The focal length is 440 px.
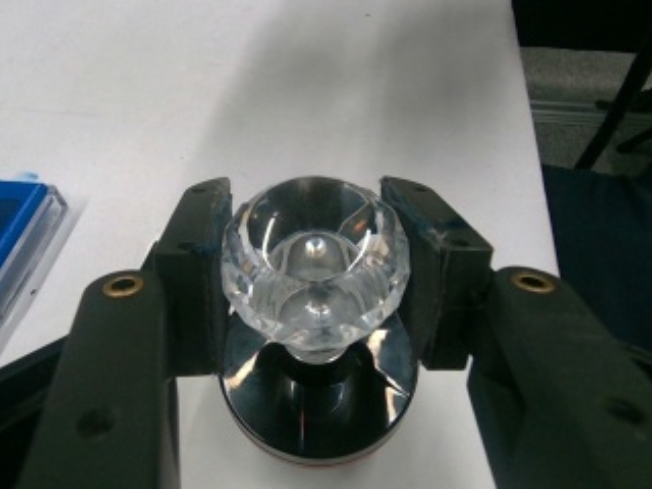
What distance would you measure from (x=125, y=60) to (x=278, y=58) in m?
0.090

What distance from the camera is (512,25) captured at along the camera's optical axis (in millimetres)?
264

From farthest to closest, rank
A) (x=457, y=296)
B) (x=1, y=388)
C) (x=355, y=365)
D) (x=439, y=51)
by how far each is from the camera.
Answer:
1. (x=439, y=51)
2. (x=355, y=365)
3. (x=457, y=296)
4. (x=1, y=388)

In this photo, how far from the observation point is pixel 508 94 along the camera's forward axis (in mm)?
227

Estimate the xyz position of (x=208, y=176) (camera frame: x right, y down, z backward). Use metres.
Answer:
(-0.053, -0.031, -0.194)

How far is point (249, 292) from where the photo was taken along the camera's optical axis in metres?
0.081

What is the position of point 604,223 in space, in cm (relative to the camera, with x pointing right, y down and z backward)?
(15.7, -1.2, -26.6)

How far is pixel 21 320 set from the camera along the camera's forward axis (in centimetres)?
15.2

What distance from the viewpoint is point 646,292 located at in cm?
23.1

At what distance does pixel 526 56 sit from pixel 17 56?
4.819 ft

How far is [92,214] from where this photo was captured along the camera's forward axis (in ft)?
0.594

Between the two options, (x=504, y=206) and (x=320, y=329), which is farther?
(x=504, y=206)

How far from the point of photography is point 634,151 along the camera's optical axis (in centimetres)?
116.6

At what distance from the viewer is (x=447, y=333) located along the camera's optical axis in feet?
0.281

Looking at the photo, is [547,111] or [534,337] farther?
[547,111]

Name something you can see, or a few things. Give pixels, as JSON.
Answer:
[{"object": "faceted crystal knob", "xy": [314, 267]}]

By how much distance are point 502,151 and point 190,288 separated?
0.557 feet

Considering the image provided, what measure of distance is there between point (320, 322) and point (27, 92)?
24.4cm
